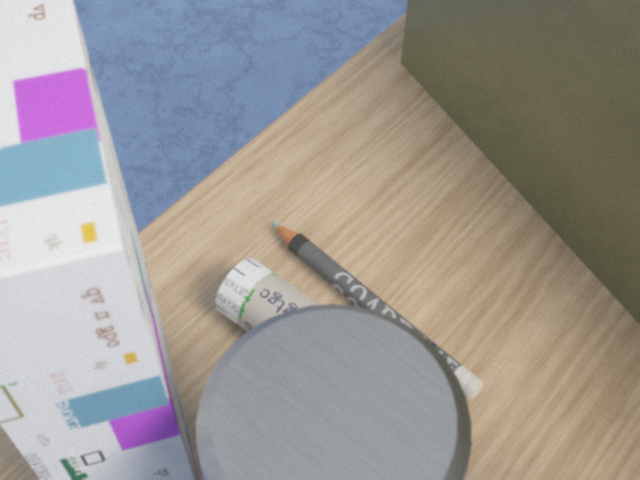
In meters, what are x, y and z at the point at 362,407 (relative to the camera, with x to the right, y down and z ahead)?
(0.010, 0.040, 0.198)

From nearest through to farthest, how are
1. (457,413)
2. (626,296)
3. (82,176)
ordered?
(82,176)
(457,413)
(626,296)

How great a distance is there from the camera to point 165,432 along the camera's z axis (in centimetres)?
22.6

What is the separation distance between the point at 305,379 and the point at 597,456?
0.550 ft

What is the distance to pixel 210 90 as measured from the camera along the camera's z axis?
138.3 centimetres

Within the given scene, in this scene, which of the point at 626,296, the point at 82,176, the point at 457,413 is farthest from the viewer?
the point at 626,296

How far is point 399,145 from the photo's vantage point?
414 mm

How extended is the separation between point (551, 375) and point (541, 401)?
0.51 inches

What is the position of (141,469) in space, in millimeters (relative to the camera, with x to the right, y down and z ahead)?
(-51, 66, 240)

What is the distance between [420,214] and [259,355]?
0.196 m

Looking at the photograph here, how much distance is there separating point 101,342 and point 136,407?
0.034 m

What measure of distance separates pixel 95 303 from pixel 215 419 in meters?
0.044

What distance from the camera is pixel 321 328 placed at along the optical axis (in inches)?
8.29

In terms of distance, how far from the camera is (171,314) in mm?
355

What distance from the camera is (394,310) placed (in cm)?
34.7

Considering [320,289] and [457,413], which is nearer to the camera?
[457,413]

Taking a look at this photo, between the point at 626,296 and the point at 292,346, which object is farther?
the point at 626,296

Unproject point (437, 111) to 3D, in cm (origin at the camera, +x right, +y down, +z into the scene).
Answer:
(6.0, -6.6, 42.8)

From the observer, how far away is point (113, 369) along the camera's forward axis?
0.192m

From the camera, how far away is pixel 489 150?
0.405m

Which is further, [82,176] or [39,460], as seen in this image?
[39,460]

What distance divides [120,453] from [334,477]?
0.070 metres

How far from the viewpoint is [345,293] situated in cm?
35.4
